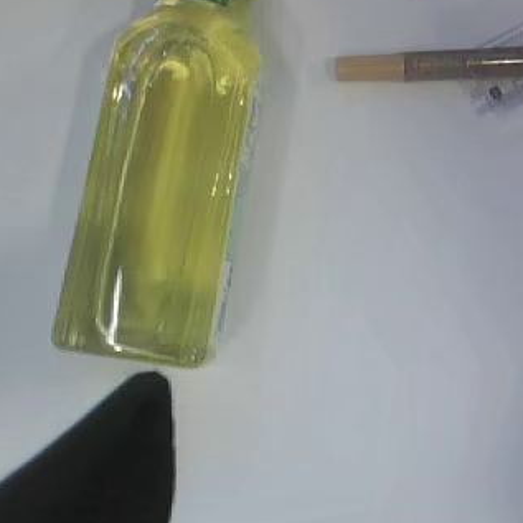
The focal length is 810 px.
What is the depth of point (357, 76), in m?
0.38
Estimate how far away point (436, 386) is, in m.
0.37
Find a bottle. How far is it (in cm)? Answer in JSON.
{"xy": [146, 279], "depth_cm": 30.6}
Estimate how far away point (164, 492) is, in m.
0.11
